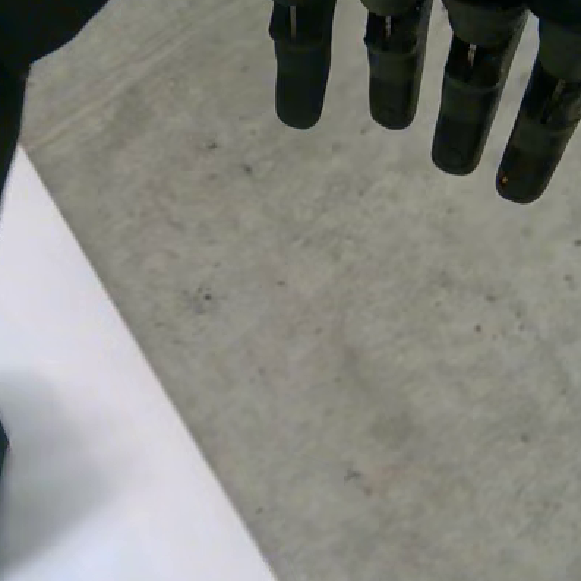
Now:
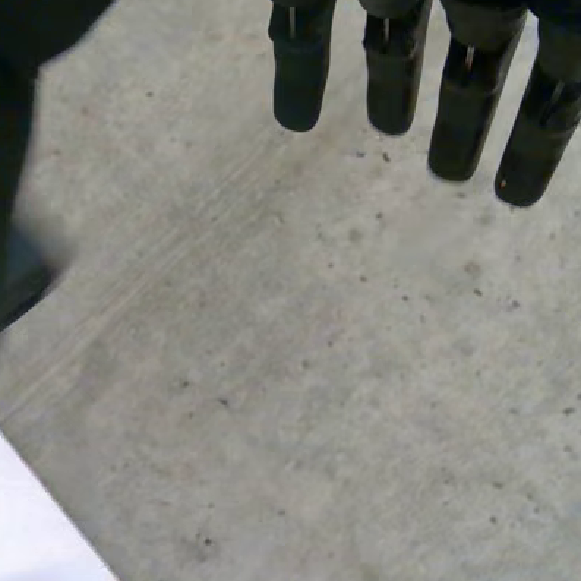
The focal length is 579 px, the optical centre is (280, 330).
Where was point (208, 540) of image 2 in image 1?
[208, 296]
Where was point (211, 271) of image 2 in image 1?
[260, 35]
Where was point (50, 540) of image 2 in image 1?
[63, 258]
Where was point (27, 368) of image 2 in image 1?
[62, 102]
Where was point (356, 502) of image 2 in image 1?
[353, 287]
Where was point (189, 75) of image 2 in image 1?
out of view
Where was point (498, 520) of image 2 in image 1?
[482, 329]
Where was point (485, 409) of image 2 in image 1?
[499, 224]
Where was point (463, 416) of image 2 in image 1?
[476, 227]
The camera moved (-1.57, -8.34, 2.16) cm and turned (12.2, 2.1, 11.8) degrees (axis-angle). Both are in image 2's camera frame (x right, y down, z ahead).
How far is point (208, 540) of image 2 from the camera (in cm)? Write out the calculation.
Same point in image 1: (208, 296)
Lens distortion: small
Corrected for the turn = (208, 296) rotated by (-12.2, -2.1, -11.8) degrees = (193, 437)
Parallax in y = 437 - 540 = -103 px
Pixels from centre = 437 - 330 = 107 px
Depth = (focal length × move down - pixels from centre × move ahead) / parallax = (579 × (-8.34) - 107 × 2.16) / (-103) = (-4828.86 - 231.12) / (-103) = -5059.98 / (-103) = 49.1 cm
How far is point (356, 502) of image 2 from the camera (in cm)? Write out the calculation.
Same point in image 1: (353, 287)
Lens distortion: small
Corrected for the turn = (353, 287) rotated by (-12.2, -2.1, -11.8) degrees = (334, 398)
Parallax in y = 398 - 502 = -104 px
Pixels from centre = 398 - 330 = 68 px
Depth = (focal length × move down - pixels from centre × move ahead) / parallax = (579 × (-8.34) - 68 × 2.16) / (-104) = (-4828.86 - 146.88) / (-104) = -4975.74 / (-104) = 47.8 cm
